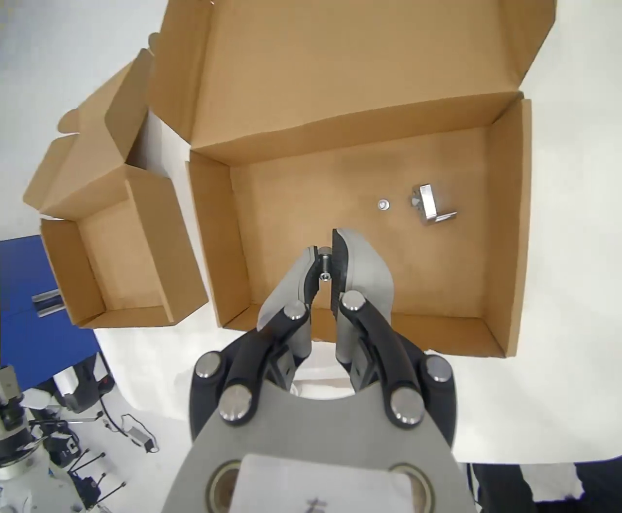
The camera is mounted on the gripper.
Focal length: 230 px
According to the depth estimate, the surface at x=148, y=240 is 0.306 metres from the camera.
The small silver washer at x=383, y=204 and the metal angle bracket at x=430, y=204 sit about 0.049 metres from each other.
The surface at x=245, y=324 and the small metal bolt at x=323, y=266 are 0.220 metres apart.
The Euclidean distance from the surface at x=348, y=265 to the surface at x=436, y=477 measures 0.073 metres.
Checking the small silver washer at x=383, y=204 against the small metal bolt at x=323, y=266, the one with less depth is the small metal bolt.
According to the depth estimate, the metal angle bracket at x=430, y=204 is 0.230 metres from the camera.
